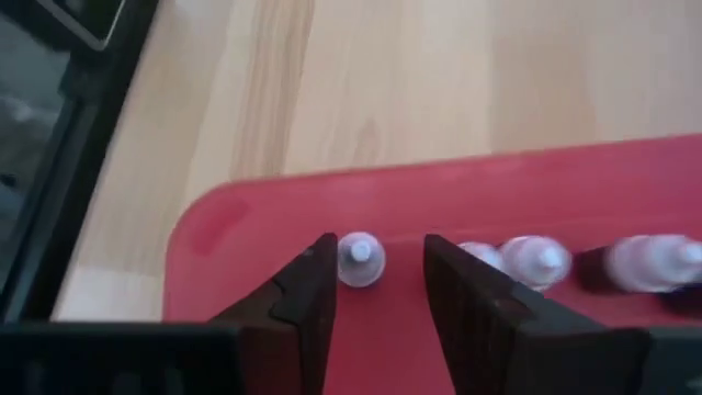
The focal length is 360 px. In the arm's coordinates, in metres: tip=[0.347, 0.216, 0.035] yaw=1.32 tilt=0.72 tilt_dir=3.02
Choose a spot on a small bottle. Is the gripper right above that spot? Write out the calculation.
Small bottle: pixel (360, 261)
Spot straight below the gripper: (385, 264)
Gap right in the image ≈ -0.008 m
Gap up in the image ≈ 0.000 m
Image right, in the arm's axes = (cos(yaw), sin(yaw)) = (cos(1.32), sin(1.32)) = (0.248, 0.969)
Image up, in the arm's axes = (-sin(yaw), cos(yaw)) = (-0.969, 0.248)
Move = gap right * image right + gap up * image up = -0.008 * (0.248, 0.969) + 0.000 * (-0.969, 0.248) = (-0.002, -0.008) m
Target = tip + move = (0.347, 0.216) + (-0.002, -0.008) = (0.345, 0.208) m
Length of the move = sqrt((-0.002)^2 + (-0.008)^2) = 0.008 m
Lined up (within 0.02 m)? 0.008 < 0.02, so yes
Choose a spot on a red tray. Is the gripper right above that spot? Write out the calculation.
Red tray: pixel (274, 219)
Spot straight below the gripper: (385, 264)
Gap right in the image ≈ -0.048 m
Gap up in the image ≈ 0.024 m
Image right, in the arm's axes = (cos(yaw), sin(yaw)) = (cos(1.32), sin(1.32)) = (0.248, 0.969)
Image up, in the arm's axes = (-sin(yaw), cos(yaw)) = (-0.969, 0.248)
Move = gap right * image right + gap up * image up = -0.048 * (0.248, 0.969) + 0.024 * (-0.969, 0.248) = (-0.035, -0.041) m
Target = tip + move = (0.347, 0.216) + (-0.035, -0.041) = (0.312, 0.175) m
Length of the move = sqrt((-0.035)^2 + (-0.041)^2) = 0.054 m
Lined up (within 0.02 m)? 0.054 >= 0.02, so no
